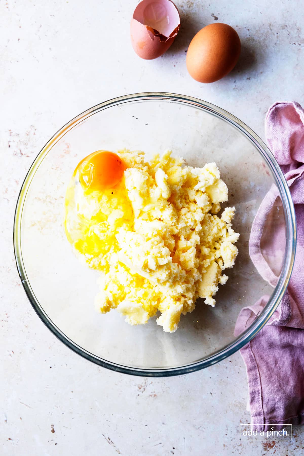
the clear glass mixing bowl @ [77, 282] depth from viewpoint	0.42 meters
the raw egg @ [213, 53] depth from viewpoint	0.41 meters
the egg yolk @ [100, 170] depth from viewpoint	0.38 meters
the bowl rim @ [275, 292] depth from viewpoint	0.39 meters
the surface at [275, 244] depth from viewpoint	0.41 meters
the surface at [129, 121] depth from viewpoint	0.42 meters
